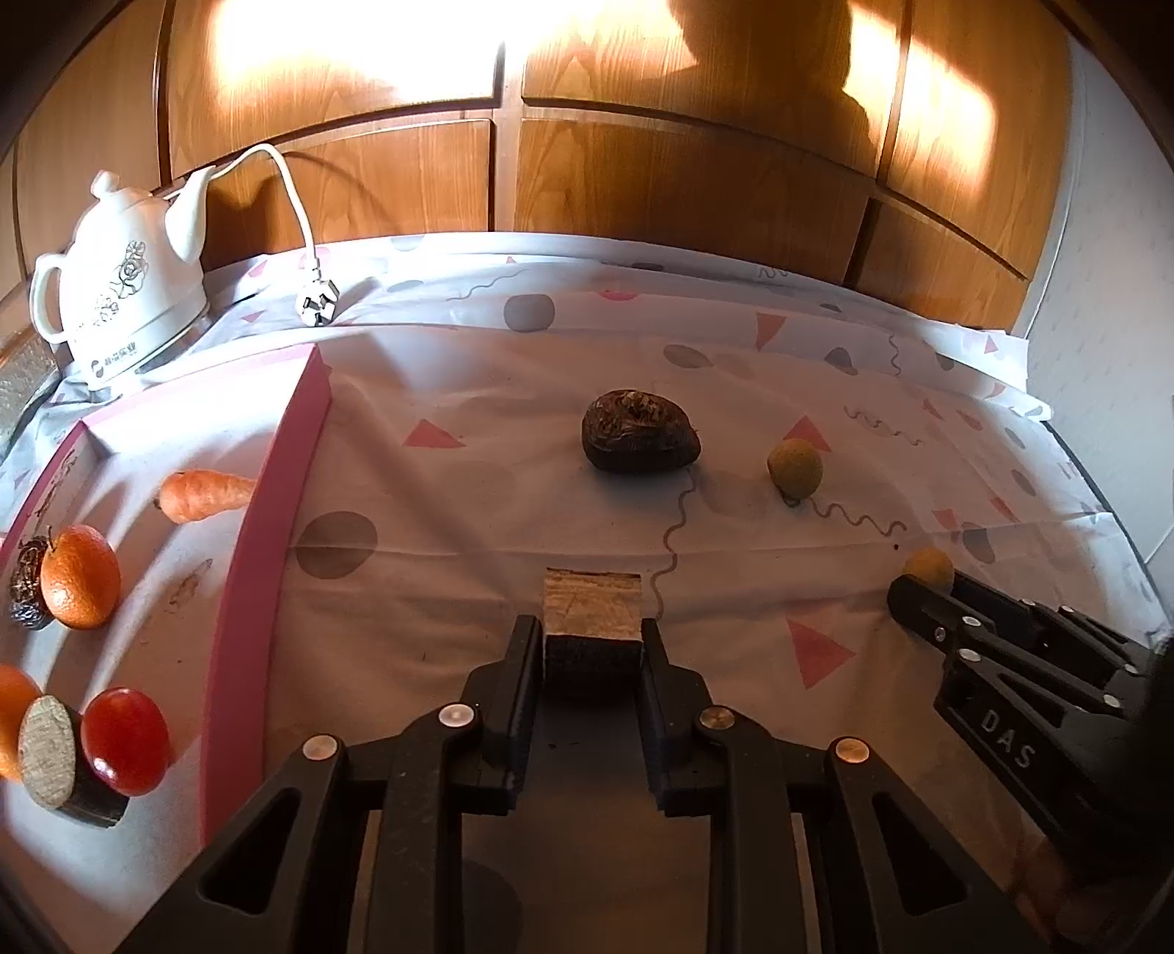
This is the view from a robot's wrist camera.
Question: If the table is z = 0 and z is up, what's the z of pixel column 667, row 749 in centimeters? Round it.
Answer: around 4 cm

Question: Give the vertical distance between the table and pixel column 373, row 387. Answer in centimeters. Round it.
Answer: around 0 cm

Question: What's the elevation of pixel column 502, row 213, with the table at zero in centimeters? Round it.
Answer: around 5 cm

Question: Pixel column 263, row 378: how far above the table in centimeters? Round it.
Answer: around 2 cm

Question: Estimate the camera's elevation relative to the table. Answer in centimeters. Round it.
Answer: around 12 cm

